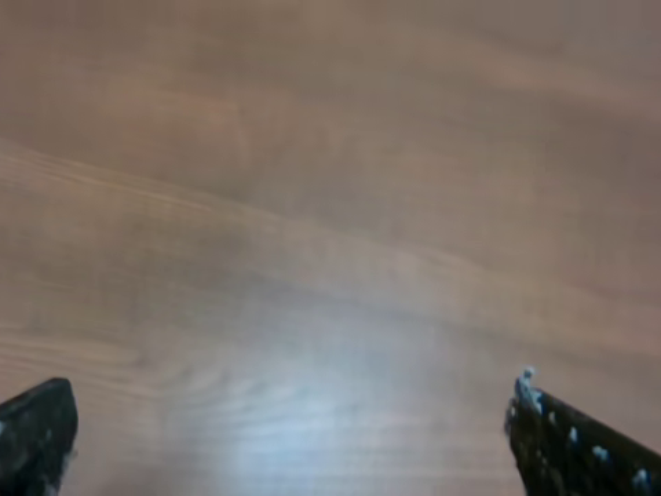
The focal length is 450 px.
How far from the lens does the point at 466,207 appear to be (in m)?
0.50

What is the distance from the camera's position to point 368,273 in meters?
0.43

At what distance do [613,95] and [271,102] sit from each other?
0.48 metres

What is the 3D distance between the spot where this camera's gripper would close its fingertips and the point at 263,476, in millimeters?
279

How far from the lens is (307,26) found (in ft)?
1.88

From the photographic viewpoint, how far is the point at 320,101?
51.9cm

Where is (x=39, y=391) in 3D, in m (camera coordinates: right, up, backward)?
(-0.055, -0.027, -0.080)

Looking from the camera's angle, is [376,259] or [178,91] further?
[178,91]

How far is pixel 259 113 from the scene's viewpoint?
19.32 inches

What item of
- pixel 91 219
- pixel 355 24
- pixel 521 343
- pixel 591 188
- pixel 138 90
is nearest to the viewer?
pixel 91 219

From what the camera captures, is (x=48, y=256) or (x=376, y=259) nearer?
(x=48, y=256)

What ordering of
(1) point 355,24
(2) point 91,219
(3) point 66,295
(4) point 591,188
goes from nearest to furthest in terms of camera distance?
(3) point 66,295, (2) point 91,219, (4) point 591,188, (1) point 355,24

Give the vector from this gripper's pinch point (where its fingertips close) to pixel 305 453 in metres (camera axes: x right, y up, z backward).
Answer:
(-0.013, -0.127, -0.252)

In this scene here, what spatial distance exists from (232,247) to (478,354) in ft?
0.81

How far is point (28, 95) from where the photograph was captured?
0.43 meters

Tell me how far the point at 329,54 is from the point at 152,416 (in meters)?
0.46

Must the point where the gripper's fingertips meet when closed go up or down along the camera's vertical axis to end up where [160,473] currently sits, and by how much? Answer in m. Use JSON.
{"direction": "down", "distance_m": 0.131}

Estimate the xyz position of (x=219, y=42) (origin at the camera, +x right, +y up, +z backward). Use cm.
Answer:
(-13.4, 24.7, -52.7)

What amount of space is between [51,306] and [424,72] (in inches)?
19.70

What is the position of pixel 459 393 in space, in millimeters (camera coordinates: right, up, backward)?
(112, -127, -399)

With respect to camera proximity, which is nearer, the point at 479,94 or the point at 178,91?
the point at 178,91

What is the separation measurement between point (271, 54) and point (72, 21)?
0.23 metres

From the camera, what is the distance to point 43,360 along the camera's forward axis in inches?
13.04

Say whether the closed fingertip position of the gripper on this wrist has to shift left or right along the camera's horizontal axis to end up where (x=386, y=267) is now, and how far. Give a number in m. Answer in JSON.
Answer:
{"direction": "right", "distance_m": 0.061}

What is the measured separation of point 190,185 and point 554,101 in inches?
19.30

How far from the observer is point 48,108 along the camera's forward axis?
0.43 m

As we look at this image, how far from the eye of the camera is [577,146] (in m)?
0.58
